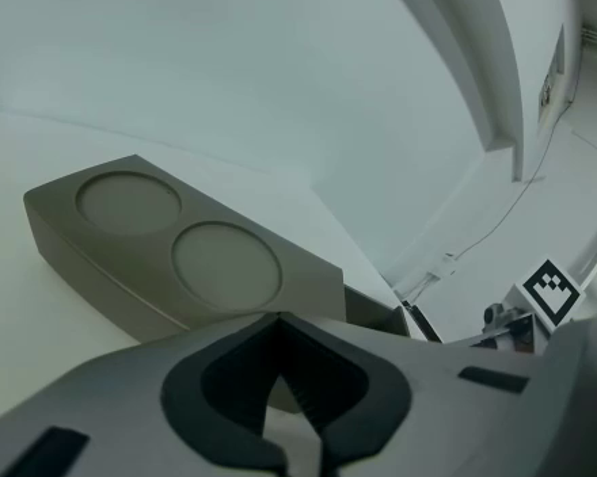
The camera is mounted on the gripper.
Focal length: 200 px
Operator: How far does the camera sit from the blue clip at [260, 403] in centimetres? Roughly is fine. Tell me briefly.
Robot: I don't see the blue clip anywhere in the frame.
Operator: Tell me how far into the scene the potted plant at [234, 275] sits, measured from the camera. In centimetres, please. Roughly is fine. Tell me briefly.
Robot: I can't spot any potted plant.
